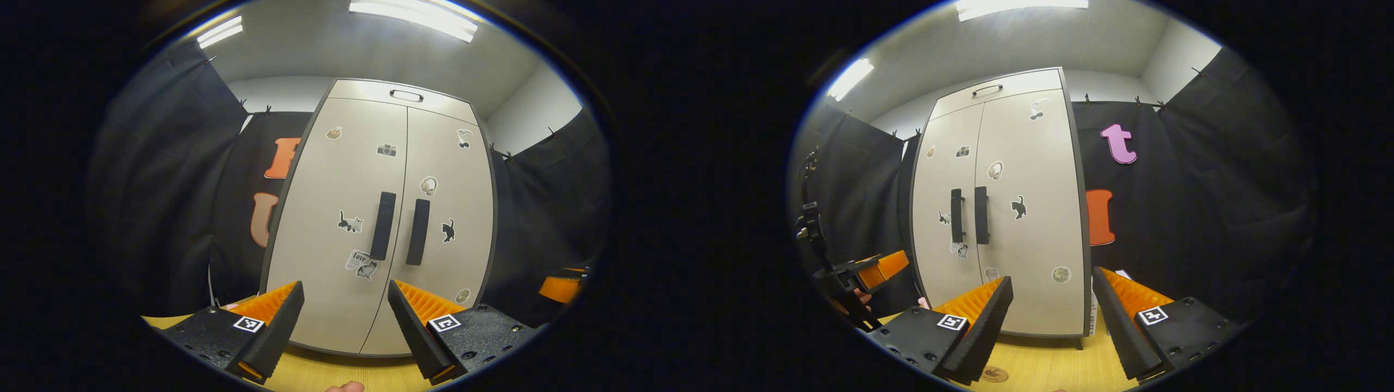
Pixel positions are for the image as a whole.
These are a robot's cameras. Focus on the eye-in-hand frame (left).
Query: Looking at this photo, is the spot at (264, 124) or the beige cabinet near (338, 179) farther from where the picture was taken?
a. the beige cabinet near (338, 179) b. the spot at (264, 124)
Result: b
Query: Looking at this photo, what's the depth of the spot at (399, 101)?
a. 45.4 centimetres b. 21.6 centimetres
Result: a
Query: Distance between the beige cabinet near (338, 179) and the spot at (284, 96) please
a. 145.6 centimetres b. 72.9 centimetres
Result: a
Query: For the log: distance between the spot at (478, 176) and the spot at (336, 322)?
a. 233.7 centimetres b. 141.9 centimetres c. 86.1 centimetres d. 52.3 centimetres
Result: d
